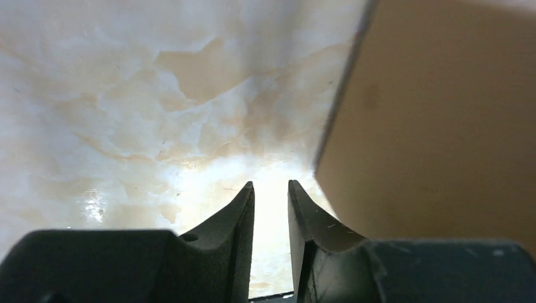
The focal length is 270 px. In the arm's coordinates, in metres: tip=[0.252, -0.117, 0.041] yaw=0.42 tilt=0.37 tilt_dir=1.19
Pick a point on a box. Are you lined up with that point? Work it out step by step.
Box: pixel (442, 126)
Where the gripper would land: (260, 156)
Offset right in the picture ≈ 0.051 m
Offset up in the picture ≈ 0.054 m
Picture right, in the arm's axes = (cos(yaw), sin(yaw)) = (cos(0.42), sin(0.42)) = (0.913, 0.408)
Picture up, in the arm's axes = (-sin(yaw), cos(yaw)) = (-0.408, 0.913)
Move = offset right · picture right + offset up · picture up = 0.051 · (0.913, 0.408) + 0.054 · (-0.408, 0.913) = (0.025, 0.070) m
Goal = tip + move = (0.252, -0.117) + (0.025, 0.070) = (0.277, -0.047) m
Distance to move = √(0.025² + 0.070²) = 0.074 m
Lined up (within 0.02 m)? 0.074 ≥ 0.02, so no
